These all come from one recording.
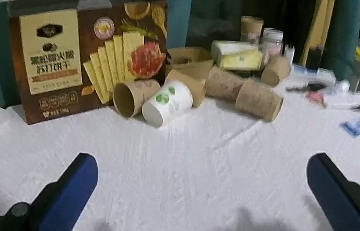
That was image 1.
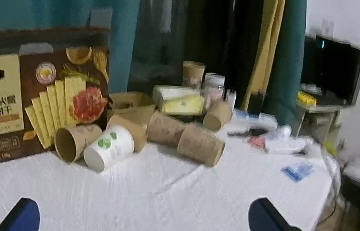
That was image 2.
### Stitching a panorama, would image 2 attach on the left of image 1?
no

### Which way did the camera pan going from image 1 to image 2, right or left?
right

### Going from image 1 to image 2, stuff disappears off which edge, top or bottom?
bottom

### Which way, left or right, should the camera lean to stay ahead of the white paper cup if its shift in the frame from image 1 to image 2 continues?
left

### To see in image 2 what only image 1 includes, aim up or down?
down

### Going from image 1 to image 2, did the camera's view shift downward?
no

